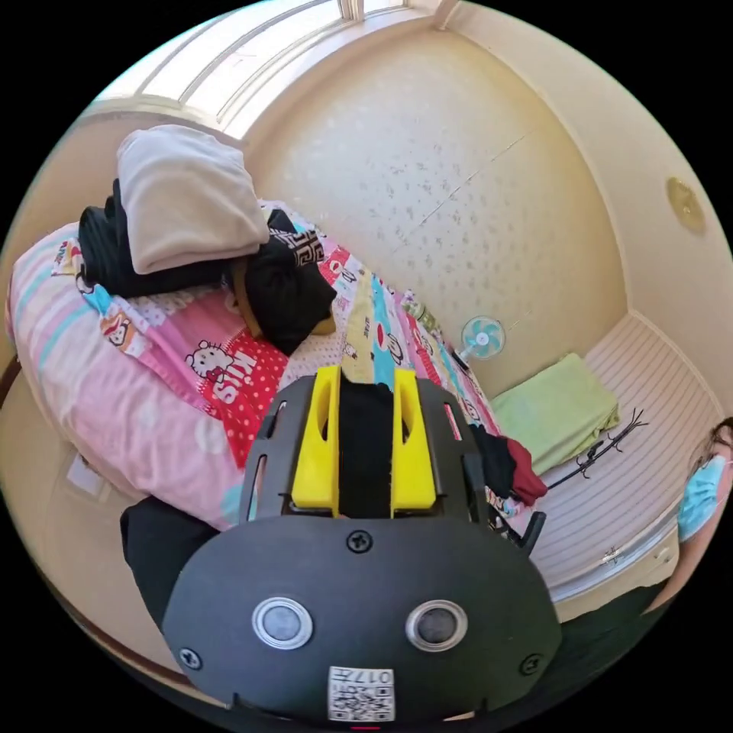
From where this photo was taken, how far away is the point at 360,201? A rough figure will do. -> Around 5 feet
Distance of the point at 498,402 from the lens? A rough figure will do. -> Around 8 feet
Q: distance between the point at 360,201 and the point at 527,346? A rough figure will do. -> Around 8 feet
